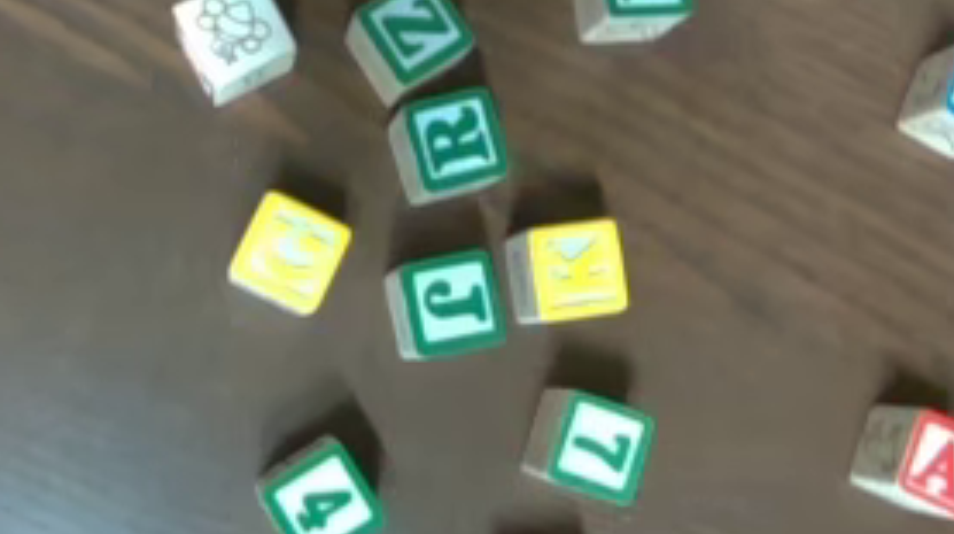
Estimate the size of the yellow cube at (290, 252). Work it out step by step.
True size: about 3.1 cm
Edges: (268, 296), (313, 207)
Apparent size = sqrt((313 - 268)^2 + (296 - 207)^2) = 100 px
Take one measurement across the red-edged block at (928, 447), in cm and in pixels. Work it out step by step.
True size: about 3.3 cm
Edges: (911, 509), (938, 413)
Apparent size = sqrt((938 - 911)^2 + (509 - 413)^2) = 100 px
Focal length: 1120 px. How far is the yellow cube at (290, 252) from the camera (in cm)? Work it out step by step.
Depth = focal length * true size / apparent size = 1120 * 3.1 / 100 = 34.7 cm
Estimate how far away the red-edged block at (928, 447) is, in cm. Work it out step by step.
Depth = focal length * true size / apparent size = 1120 * 3.3 / 100 = 37.0 cm
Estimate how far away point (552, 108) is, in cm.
39.9
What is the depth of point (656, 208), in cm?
40.0
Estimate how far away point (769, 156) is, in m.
0.407
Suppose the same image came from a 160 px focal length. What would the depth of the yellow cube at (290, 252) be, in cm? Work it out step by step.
Depth = focal length * true size / apparent size = 160 * 3.1 / 100 = 5.0 cm
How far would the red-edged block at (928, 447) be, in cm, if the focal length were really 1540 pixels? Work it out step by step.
Depth = focal length * true size / apparent size = 1540 * 3.3 / 100 = 50.8 cm
